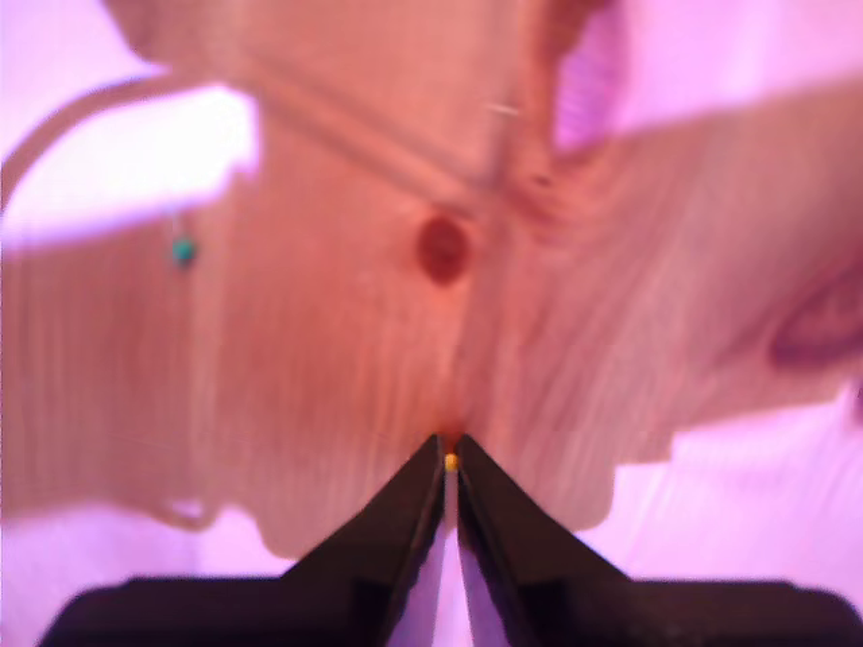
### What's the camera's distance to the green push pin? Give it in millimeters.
111

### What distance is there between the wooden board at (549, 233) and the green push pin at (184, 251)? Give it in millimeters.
68

